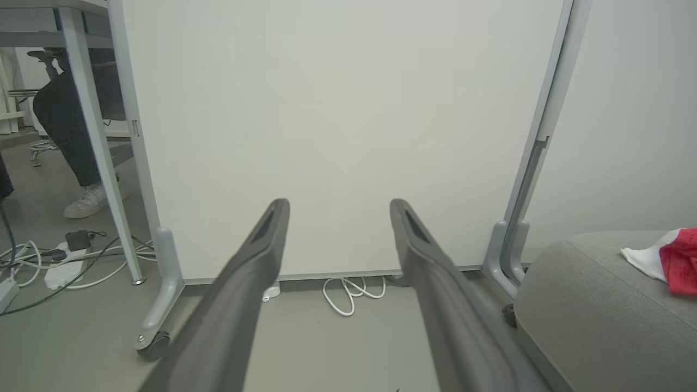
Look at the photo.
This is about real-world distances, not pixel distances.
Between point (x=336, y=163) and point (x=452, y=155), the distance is 31.0 cm.
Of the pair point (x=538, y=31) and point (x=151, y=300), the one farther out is point (x=151, y=300).
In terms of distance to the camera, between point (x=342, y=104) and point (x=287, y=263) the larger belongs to point (x=287, y=263).
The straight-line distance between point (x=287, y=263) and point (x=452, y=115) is 59.2 cm.
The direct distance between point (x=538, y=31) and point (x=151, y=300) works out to 124.5 cm.
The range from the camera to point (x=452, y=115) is 66.4 cm.
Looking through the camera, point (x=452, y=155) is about 70.7 cm away.
